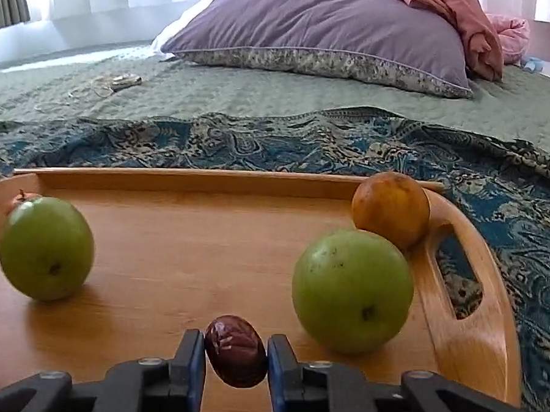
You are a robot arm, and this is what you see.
In this photo, which way should my eyes move to go from the dark date to the green fruit at pixel <352, 279>, left or right? right
In Hebrew reading order, which of the green fruit at pixel <352, 279> or the dark date would be read first? the green fruit
Measuring in pixels up from the bottom edge of the photo, is the green fruit at pixel <352, 279> at a lesser height than the dark date? no
Starting from the centre of the picture, which direction leads toward the tray at pixel <189, 246>, left or right? left
Would it be accurate to say the dark date is farther from the camera than the green fruit at pixel <352, 279>? no
Which wording, farther from or closer to, turns 'the green fruit at pixel <352, 279> is ___ the lens than the dark date' into an incorrect statement? closer to
